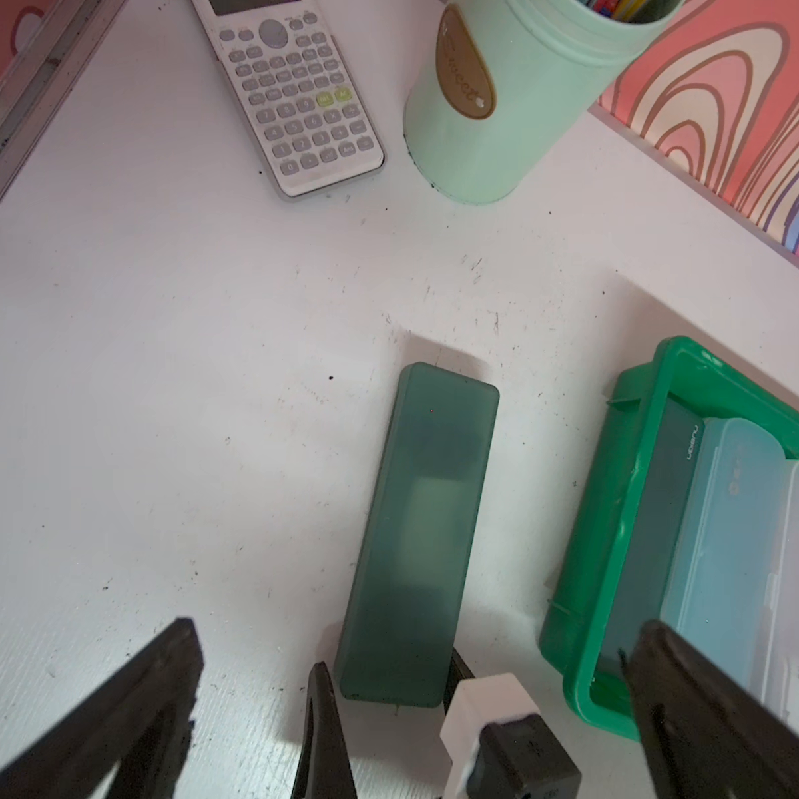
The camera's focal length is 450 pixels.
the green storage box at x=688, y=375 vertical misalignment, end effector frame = Down by 5.5 centimetres.
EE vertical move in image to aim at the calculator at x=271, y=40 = Up.
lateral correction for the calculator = Left.
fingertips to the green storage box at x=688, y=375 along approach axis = 24.7 centimetres.
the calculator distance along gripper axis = 30.3 centimetres.
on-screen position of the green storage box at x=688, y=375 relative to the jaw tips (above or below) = Above.
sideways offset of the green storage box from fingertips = Right by 20.9 centimetres.
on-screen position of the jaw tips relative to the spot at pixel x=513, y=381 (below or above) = Below.
